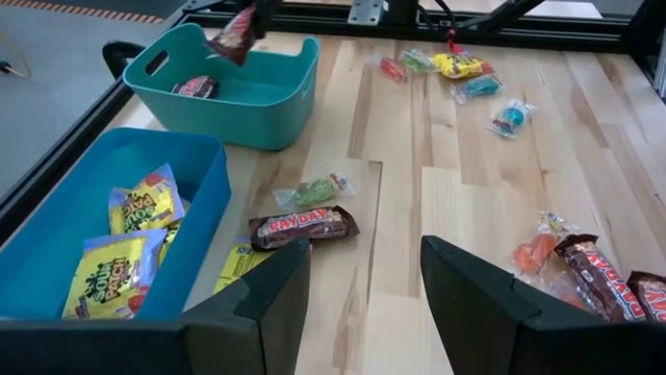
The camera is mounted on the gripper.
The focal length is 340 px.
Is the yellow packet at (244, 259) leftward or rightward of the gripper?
Left
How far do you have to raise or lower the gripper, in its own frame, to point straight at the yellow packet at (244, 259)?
Down 10.6 cm
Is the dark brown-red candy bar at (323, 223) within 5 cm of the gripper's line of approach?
No
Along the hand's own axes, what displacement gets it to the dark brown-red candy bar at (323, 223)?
Left 2.3 cm / down 7.9 cm / forward 18.5 cm
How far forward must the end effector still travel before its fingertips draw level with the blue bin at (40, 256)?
About 14.0 cm
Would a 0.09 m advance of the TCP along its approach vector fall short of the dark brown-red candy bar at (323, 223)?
Yes
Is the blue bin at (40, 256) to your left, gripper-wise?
Yes
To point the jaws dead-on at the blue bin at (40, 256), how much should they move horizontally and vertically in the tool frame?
Left 25.2 cm / down 8.8 cm
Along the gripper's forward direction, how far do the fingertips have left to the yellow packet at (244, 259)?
About 16.6 cm
